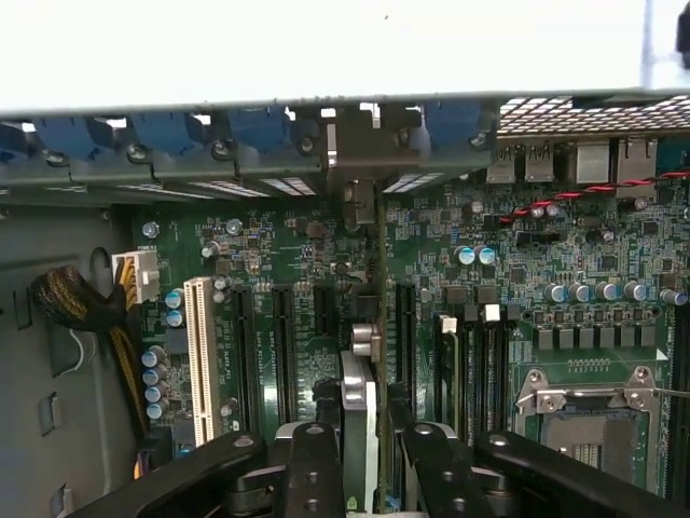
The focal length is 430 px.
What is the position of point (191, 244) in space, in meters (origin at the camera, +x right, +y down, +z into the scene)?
(-0.076, -0.010, 0.212)

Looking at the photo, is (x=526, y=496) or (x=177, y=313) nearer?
(x=526, y=496)

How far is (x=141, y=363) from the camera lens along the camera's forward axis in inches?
8.40

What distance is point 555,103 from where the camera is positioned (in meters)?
0.124

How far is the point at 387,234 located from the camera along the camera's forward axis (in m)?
0.212

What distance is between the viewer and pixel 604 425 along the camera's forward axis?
8.67 inches

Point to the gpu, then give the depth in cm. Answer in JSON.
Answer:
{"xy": [359, 427], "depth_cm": 13.3}

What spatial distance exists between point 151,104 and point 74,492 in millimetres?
183

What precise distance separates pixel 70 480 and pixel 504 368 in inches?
7.94

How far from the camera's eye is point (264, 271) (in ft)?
0.701

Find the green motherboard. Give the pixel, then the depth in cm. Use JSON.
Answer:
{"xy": [279, 253], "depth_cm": 21.3}

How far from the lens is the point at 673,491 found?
0.225 m

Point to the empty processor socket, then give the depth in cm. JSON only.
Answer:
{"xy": [589, 416], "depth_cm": 21.9}

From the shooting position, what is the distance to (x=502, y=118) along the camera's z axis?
0.477 ft

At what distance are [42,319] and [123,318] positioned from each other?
0.027 metres

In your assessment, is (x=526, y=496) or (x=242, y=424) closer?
(x=526, y=496)

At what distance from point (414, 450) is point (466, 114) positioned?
0.073 metres

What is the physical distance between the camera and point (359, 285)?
0.684 feet

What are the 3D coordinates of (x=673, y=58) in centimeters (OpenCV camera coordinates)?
(4.8, -3.0, 6.1)
